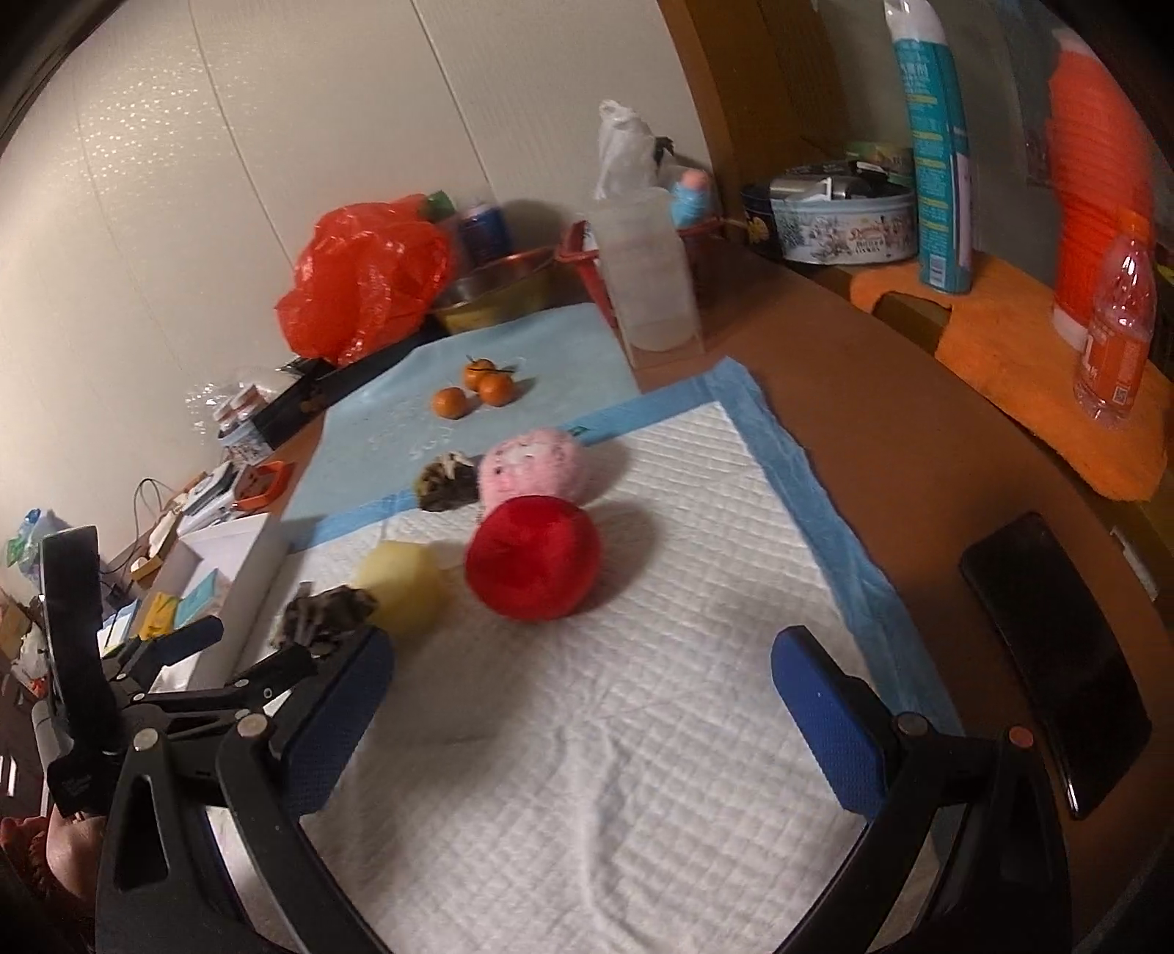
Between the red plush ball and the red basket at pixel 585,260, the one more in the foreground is the red plush ball.
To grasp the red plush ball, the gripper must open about 0.065 meters.
